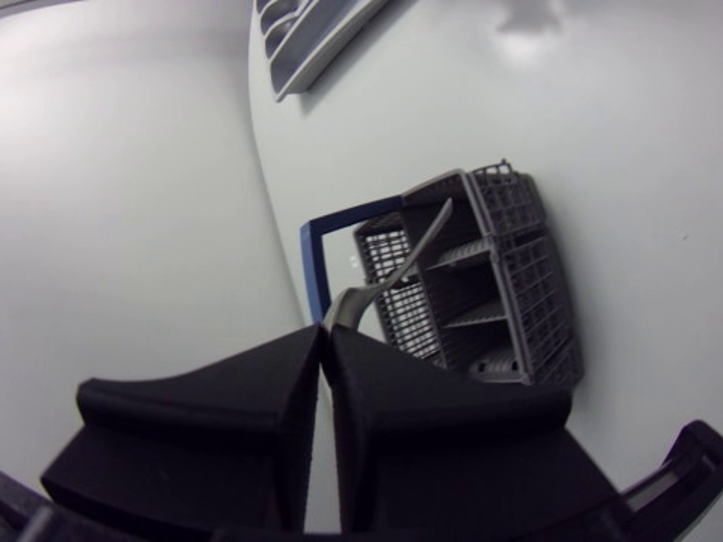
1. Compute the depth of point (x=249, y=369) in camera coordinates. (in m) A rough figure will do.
0.06 meters from the camera.
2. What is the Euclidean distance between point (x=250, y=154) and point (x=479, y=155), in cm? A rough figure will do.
Close to 66 centimeters.
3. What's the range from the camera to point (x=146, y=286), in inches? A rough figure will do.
Roughly 24 inches.
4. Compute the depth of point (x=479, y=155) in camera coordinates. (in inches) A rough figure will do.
About 13 inches from the camera.
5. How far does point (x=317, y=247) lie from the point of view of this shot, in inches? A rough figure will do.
The camera is 9 inches from point (x=317, y=247).
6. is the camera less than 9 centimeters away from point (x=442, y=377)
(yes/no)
Yes.
